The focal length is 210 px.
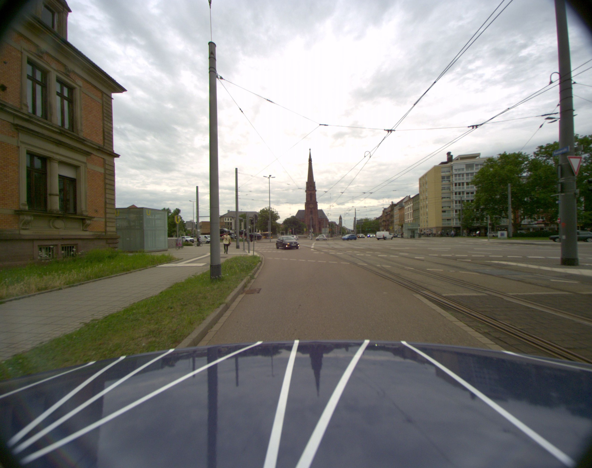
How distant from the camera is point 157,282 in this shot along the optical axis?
7.10m

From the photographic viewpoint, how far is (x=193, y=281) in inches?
272

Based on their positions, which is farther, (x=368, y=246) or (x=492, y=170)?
(x=492, y=170)

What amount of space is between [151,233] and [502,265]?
25279 mm

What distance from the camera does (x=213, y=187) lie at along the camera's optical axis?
20.8 ft

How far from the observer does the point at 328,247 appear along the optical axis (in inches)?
919

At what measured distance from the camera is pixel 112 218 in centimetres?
1278

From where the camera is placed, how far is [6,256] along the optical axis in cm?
823

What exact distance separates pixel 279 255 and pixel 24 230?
1291cm

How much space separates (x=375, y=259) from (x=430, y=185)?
73483 millimetres

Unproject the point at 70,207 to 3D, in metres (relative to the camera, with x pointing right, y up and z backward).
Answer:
(-12.11, 1.54, -11.11)

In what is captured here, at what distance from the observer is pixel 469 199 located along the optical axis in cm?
6372

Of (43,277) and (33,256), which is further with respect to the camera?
(33,256)

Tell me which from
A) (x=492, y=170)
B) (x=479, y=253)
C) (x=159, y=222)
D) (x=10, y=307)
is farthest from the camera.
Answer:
(x=492, y=170)

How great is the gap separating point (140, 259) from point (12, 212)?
4666mm

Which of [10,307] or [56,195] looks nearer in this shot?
[10,307]

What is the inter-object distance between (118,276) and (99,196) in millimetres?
7481

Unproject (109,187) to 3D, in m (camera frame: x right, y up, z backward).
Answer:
(-11.37, 2.94, -12.57)

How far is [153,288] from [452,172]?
3208 inches

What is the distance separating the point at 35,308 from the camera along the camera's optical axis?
15.2ft

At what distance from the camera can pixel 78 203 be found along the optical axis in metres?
11.0

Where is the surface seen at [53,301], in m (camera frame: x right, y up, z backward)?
(-5.91, -1.59, -5.04)

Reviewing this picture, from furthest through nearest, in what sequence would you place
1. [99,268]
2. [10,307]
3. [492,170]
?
1. [492,170]
2. [99,268]
3. [10,307]
